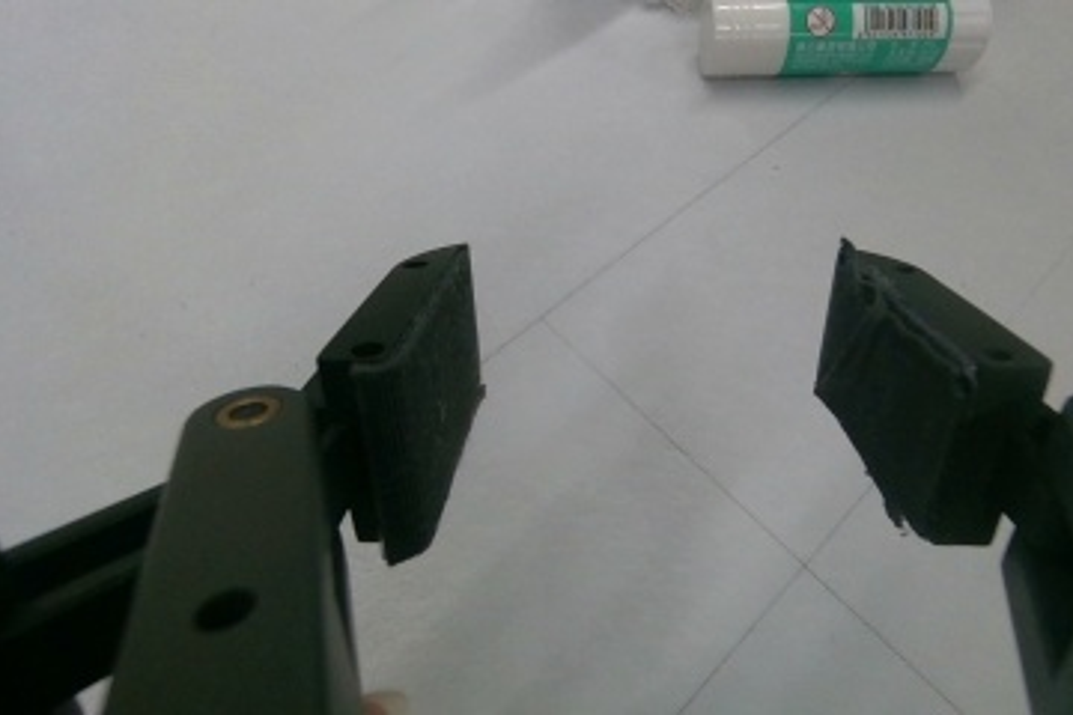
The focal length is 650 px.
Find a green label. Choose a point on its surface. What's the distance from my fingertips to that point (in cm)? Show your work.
Where the fingertips would meet: pixel (636, 329), depth ~ 10.8 cm
Green label: pixel (868, 37), depth ~ 21.4 cm
Ahead = object depth - fingertip depth = 21.4 - 10.8 = 10.6 cm
Right of the fingertips ~ 8.2 cm
Down from the fingertips ~ -10.2 cm
Straight-line distance = sqrt(ahead**2 + right**2 + down**2) = sqrt(10.6**2 + 8.2**2 + (-10.2)**2) = 16.8 cm
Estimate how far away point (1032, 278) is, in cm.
19.4
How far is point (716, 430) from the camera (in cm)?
16.7
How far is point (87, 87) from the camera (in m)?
0.218
